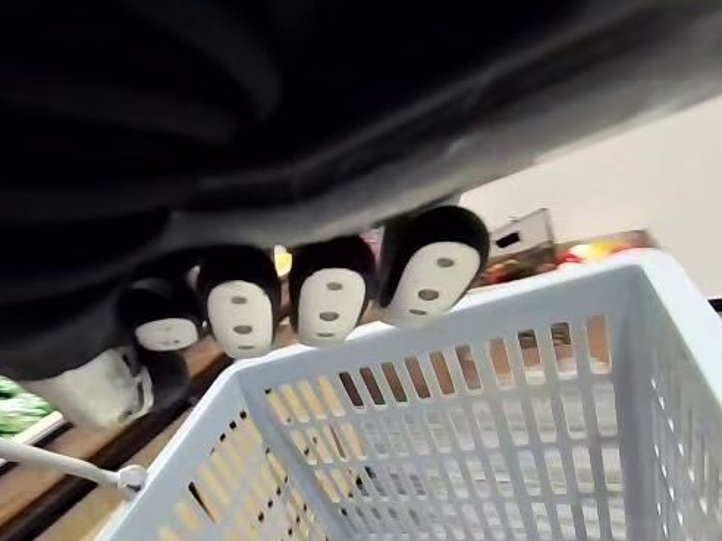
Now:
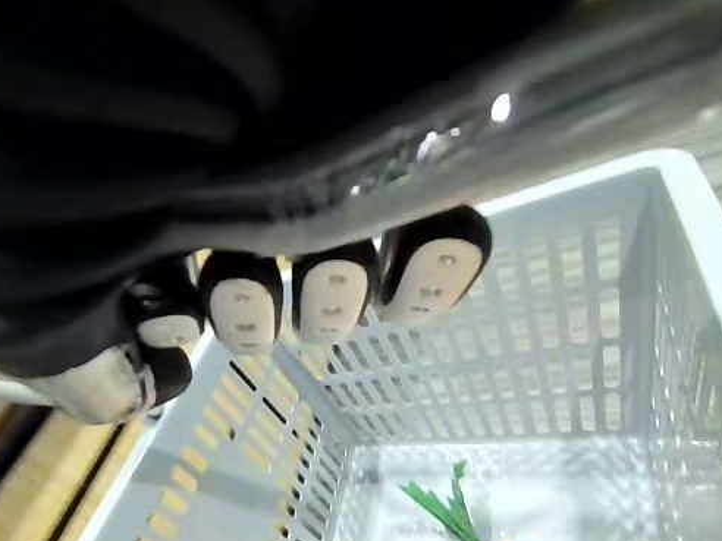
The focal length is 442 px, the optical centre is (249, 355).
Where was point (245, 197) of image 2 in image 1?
moved
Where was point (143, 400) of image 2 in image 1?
on the gripper
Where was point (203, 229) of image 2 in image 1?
on the gripper
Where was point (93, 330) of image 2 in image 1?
on the gripper
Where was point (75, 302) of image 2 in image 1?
on the gripper
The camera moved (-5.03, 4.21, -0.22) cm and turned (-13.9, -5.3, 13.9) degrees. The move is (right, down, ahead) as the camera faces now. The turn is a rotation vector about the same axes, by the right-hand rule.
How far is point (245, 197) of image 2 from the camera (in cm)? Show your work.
Match in image 1: it moved, so can't triangulate
Depth by eye ≈ 6.9 cm
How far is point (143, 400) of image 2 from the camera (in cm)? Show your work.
Match in image 1: it moves with the camera, so can't triangulate
Depth by eye ≈ 9.7 cm
